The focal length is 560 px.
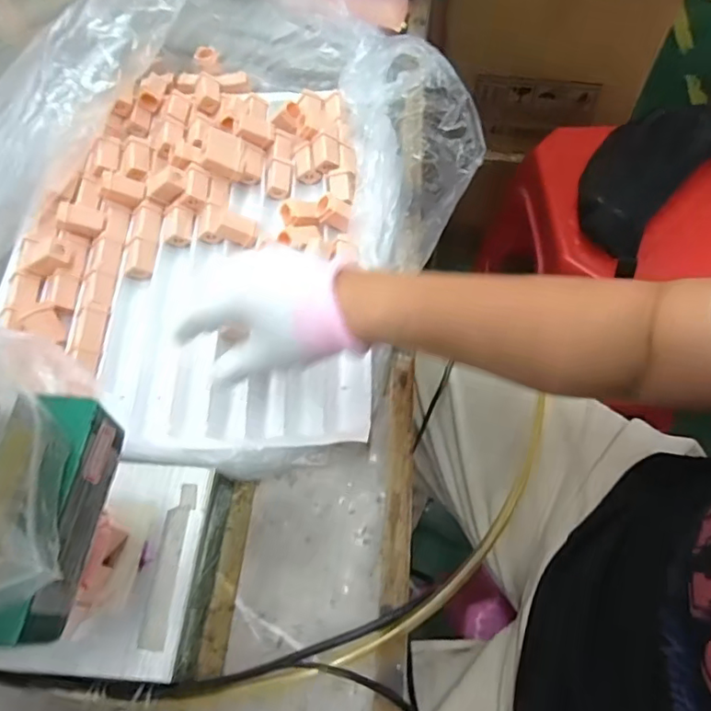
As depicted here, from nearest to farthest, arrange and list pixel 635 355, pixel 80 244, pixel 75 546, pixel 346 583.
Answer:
pixel 75 546
pixel 635 355
pixel 346 583
pixel 80 244

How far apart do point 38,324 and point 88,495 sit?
265 millimetres

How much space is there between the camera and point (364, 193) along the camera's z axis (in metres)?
0.491

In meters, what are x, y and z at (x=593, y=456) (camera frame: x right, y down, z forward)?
(0.213, 0.090, 0.489)

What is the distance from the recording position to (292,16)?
1.982ft

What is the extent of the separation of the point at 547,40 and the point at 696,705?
0.870 metres

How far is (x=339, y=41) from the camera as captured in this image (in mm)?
580

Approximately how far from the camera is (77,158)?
1.694 feet

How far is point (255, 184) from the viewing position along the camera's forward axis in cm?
54.6

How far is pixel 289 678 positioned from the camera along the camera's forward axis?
337 mm

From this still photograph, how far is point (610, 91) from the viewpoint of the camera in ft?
2.773

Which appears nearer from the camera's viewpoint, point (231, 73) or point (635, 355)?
point (635, 355)

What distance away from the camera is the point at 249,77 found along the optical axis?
59.3 cm

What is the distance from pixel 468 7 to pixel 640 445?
66.8cm

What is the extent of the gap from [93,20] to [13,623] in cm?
51.9

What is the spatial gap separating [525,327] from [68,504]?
0.262 meters

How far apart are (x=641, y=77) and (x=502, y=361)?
2.495 ft

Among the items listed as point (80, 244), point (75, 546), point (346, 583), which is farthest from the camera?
point (80, 244)

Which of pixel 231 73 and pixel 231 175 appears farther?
pixel 231 73

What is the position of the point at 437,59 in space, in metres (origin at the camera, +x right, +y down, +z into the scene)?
(0.084, -0.301, 0.556)

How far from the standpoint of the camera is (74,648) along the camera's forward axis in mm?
337

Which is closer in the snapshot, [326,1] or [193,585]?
[193,585]

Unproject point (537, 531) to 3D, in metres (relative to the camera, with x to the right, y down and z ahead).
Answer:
(0.162, 0.155, 0.491)
